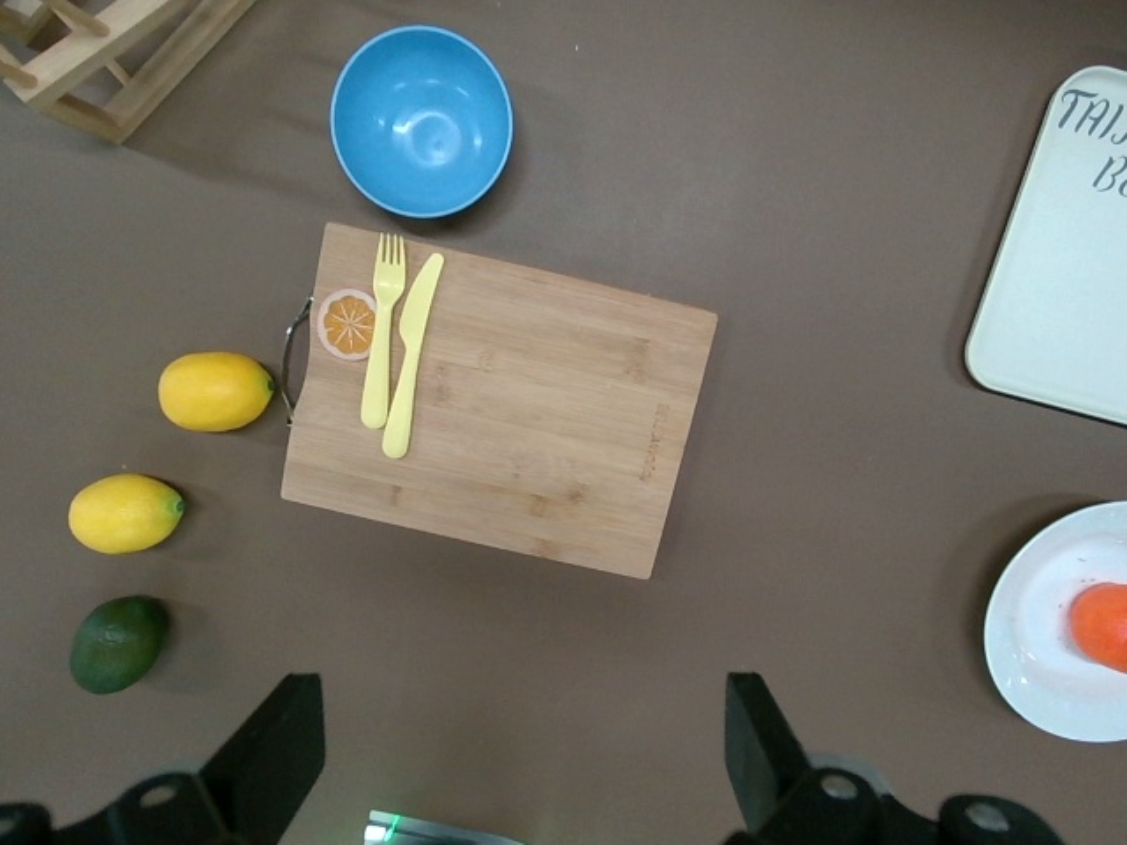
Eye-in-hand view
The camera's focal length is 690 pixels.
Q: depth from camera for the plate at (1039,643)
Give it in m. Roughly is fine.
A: Roughly 0.61 m.
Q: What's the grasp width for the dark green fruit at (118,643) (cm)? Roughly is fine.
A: Roughly 7 cm.
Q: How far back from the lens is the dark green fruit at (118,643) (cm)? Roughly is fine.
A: Roughly 56 cm.
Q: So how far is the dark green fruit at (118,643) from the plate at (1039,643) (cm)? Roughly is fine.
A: Roughly 80 cm.
